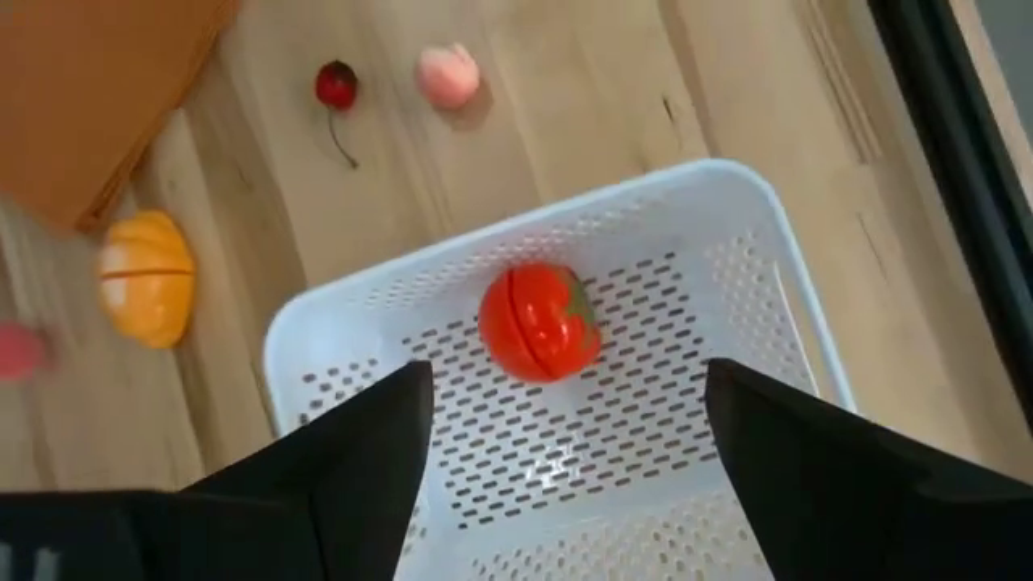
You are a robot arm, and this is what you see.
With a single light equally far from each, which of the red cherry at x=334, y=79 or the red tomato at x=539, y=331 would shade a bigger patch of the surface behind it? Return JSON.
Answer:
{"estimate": "the red tomato"}
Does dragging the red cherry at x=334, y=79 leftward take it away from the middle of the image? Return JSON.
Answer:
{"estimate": "yes"}
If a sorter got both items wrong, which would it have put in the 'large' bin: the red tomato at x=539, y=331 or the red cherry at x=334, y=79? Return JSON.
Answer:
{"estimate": "the red cherry"}
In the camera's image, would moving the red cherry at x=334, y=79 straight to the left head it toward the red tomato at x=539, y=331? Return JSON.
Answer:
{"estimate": "no"}
